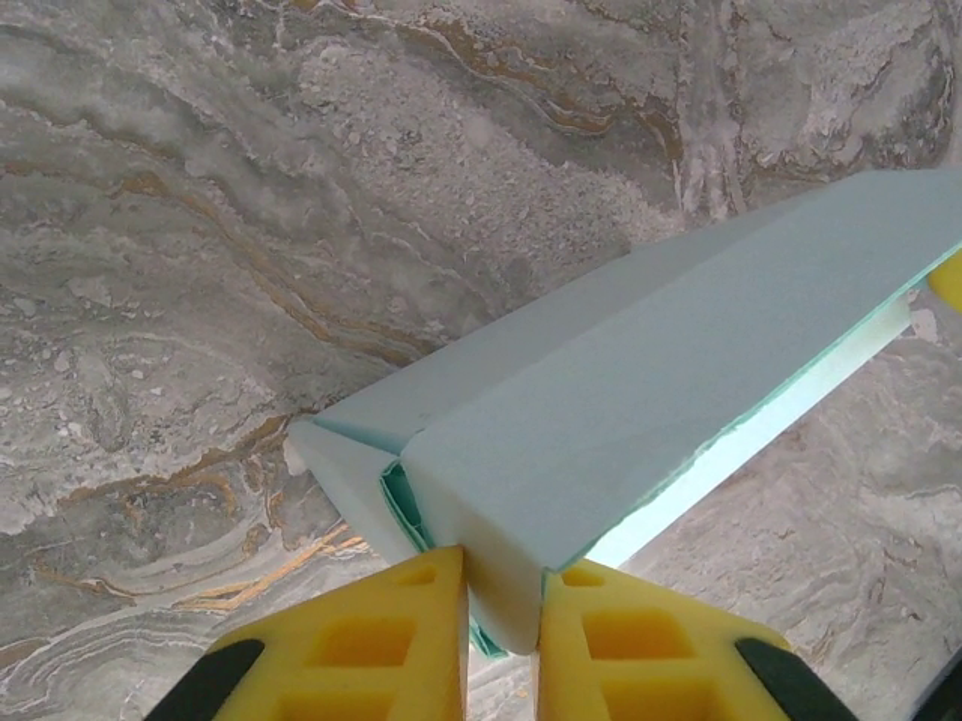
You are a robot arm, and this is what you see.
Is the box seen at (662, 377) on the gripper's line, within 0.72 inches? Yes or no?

No

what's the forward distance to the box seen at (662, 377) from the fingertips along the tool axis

Measured along the approach axis, the fingertips are short of the box seen at (662, 377) by 0.7 inches.

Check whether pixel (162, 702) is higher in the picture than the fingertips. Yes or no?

No.

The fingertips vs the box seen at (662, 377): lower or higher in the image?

The fingertips are lower in the image.

